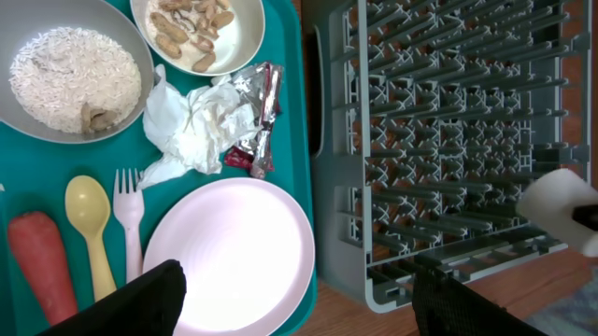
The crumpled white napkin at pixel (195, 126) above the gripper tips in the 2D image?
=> Yes.
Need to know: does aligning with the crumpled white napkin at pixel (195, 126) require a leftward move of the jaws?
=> Yes
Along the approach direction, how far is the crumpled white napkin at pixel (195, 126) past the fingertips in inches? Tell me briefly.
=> About 8.3 in, forward only.
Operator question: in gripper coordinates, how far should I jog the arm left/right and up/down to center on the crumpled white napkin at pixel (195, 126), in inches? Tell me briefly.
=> Shift 4.0 in to the left and 0.8 in down.
